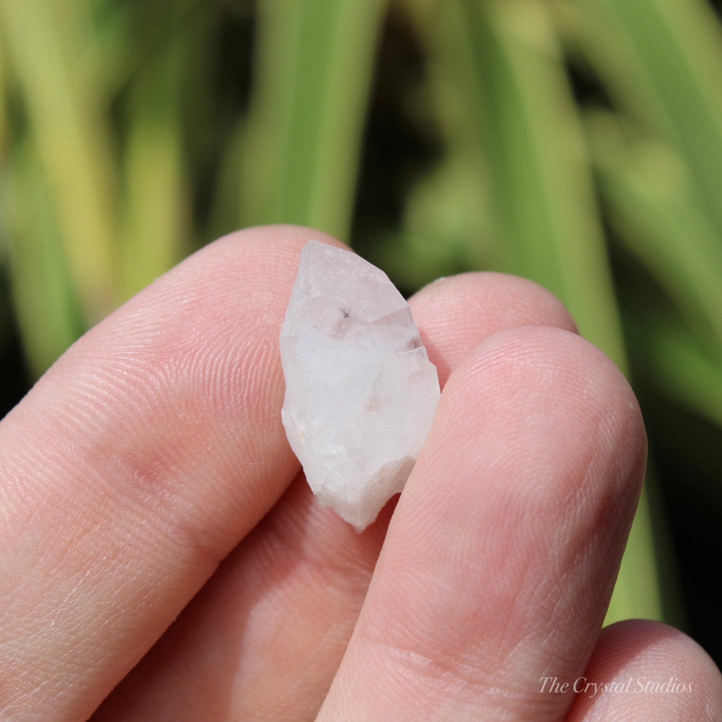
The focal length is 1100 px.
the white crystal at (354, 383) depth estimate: 0.076 m
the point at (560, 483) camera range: 0.067 m
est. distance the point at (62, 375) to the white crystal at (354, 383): 0.021 m
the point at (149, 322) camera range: 0.079 m
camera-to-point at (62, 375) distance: 0.079 m
